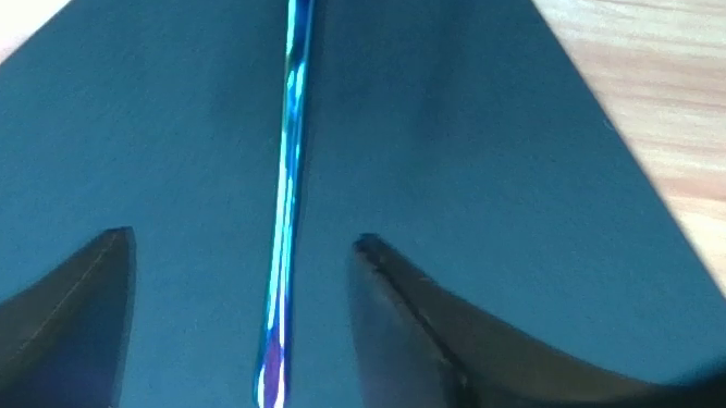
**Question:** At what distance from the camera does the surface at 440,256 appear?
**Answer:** about 7.9 inches

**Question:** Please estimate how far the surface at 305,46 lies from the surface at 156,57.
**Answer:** about 1.5 inches

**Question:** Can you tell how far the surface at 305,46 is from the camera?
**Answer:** about 6.2 inches

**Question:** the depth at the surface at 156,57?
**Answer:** about 6.5 inches

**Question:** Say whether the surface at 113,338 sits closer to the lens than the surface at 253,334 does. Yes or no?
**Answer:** yes

